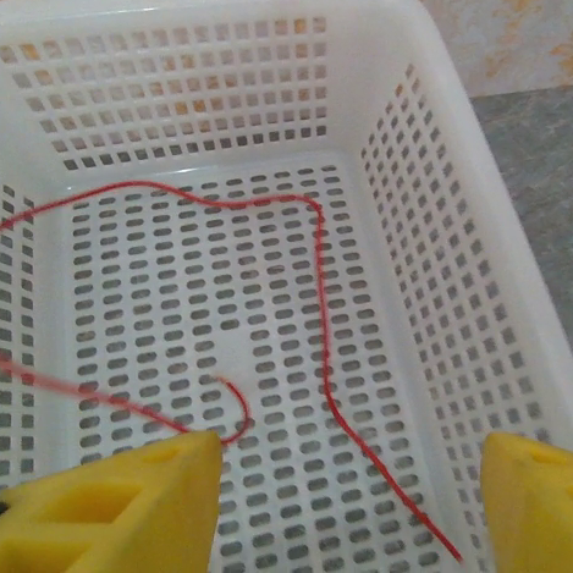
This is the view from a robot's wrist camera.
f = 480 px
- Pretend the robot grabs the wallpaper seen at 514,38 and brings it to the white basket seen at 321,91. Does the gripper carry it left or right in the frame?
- left
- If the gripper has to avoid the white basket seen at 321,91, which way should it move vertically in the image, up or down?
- down
